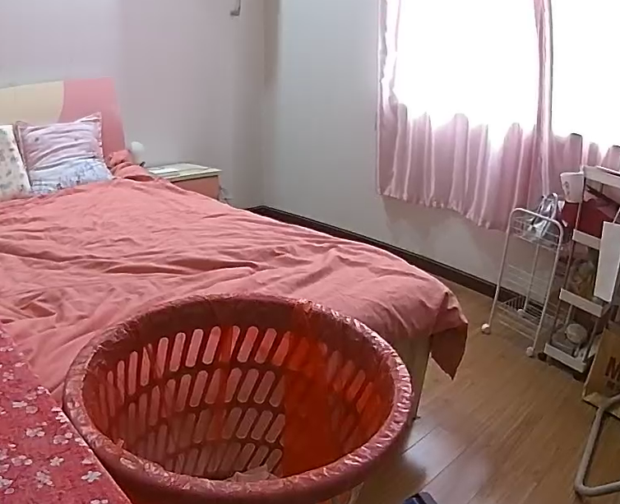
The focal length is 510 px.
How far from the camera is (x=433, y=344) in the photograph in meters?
1.38

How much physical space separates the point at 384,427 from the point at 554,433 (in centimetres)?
143.1

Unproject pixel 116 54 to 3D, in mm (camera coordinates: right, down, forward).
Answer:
(-983, -1131, 2509)

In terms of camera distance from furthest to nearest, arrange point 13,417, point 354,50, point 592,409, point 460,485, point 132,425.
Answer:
point 354,50
point 592,409
point 460,485
point 132,425
point 13,417

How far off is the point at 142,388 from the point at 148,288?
699mm

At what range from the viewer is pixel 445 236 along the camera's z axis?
2650 millimetres

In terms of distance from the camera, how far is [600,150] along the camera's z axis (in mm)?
1933

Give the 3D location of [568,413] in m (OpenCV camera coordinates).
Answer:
(0.937, 0.499, 1.566)

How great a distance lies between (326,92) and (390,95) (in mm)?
507

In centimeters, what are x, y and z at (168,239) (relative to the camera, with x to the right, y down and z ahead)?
(-41.9, -4.3, 148.1)

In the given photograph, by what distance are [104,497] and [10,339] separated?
0.22 m

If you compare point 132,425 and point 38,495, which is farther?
point 132,425

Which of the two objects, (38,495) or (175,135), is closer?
(38,495)

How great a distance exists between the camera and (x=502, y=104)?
2.22 m

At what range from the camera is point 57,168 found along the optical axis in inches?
84.02

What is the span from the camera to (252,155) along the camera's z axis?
3384mm

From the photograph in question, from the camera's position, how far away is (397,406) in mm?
345

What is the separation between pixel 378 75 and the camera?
263.7 centimetres

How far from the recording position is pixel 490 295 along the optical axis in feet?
8.15

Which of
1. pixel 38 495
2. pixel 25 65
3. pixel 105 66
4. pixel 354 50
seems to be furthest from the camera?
pixel 354 50

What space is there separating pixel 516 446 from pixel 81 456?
143.1cm

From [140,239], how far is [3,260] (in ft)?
1.38

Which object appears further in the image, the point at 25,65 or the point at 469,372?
the point at 25,65
